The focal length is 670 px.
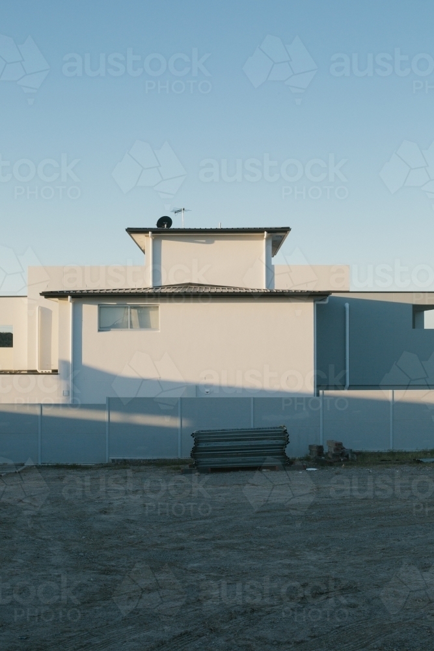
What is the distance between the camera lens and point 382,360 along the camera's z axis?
2989 cm

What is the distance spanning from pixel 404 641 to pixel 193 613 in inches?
83.4

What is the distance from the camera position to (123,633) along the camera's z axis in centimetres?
647

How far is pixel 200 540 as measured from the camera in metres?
10.2

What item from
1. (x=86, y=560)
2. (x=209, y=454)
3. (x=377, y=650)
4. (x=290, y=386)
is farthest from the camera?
(x=290, y=386)

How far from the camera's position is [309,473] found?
55.1 feet

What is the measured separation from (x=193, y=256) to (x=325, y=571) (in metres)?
21.2

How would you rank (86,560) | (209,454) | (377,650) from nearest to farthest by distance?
(377,650)
(86,560)
(209,454)

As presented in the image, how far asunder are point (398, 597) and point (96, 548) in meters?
4.47

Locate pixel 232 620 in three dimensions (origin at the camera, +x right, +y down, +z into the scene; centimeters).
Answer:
(16, 298, 677)

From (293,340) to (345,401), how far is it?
389 cm

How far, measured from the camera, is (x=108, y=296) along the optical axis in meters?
22.8

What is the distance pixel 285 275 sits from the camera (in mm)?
36406

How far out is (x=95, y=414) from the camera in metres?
19.0

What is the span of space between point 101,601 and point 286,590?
2.09 m

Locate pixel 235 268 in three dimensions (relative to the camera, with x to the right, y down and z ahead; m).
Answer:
(0.78, -2.44, 28.59)

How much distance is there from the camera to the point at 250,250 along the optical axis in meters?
28.7

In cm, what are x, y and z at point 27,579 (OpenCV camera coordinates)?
(-231, 309, 814)

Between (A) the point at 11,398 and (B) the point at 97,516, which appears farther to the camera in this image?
(A) the point at 11,398

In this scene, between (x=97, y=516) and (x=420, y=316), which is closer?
(x=97, y=516)

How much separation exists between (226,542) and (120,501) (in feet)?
12.9

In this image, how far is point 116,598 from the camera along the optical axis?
7.46 metres

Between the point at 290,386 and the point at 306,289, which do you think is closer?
the point at 290,386
